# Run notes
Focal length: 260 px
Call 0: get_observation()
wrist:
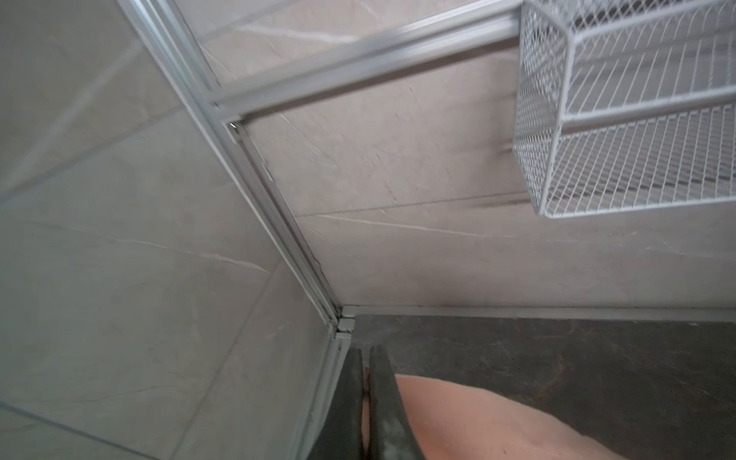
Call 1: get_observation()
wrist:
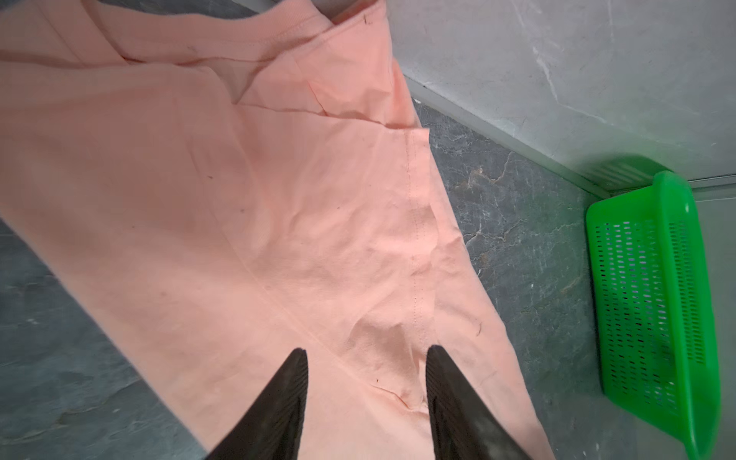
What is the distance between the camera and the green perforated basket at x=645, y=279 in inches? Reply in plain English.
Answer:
Close to 14.4 inches.
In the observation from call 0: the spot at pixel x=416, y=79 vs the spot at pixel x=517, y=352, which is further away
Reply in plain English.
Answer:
The spot at pixel x=517, y=352 is more distant.
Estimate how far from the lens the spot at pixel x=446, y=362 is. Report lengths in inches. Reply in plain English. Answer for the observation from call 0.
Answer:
Roughly 16.5 inches.
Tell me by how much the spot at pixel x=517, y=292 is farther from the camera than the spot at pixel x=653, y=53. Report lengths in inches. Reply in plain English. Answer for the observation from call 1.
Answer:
That's about 3.6 inches.
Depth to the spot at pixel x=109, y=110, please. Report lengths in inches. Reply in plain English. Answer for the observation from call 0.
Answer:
About 9.6 inches.
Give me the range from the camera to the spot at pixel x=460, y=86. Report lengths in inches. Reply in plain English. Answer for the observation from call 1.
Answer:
The depth is 11.1 inches.
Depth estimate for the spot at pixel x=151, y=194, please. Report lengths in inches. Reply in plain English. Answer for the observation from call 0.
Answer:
Maybe 10.7 inches.
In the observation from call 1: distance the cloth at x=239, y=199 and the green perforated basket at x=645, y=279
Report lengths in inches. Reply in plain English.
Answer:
I get 20.7 inches.
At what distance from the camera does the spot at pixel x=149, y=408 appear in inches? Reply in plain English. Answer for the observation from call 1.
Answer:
Looks like 5.2 inches.
